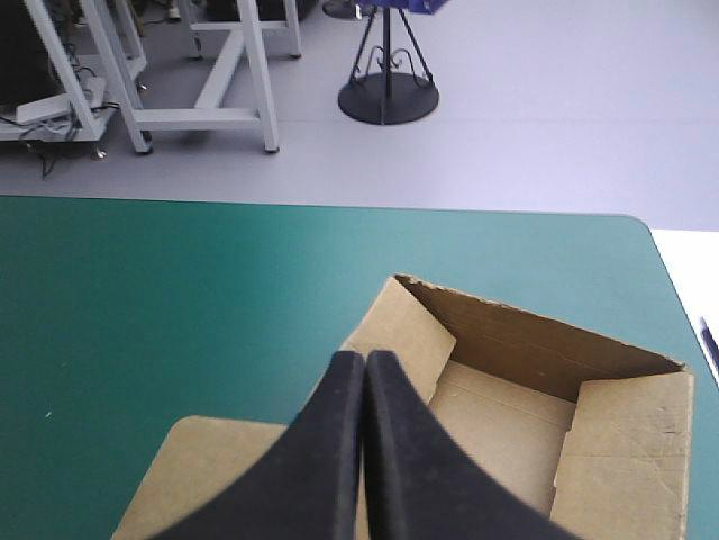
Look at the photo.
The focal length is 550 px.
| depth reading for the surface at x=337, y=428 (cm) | 8.6 |
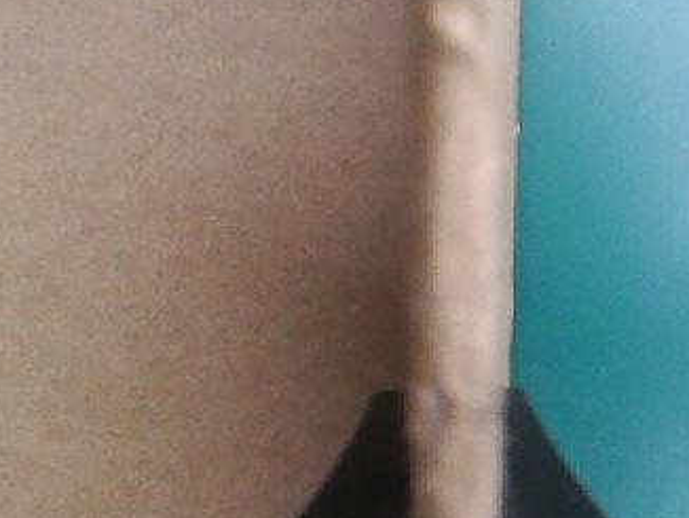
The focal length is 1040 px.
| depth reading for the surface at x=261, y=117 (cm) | 14.5 |
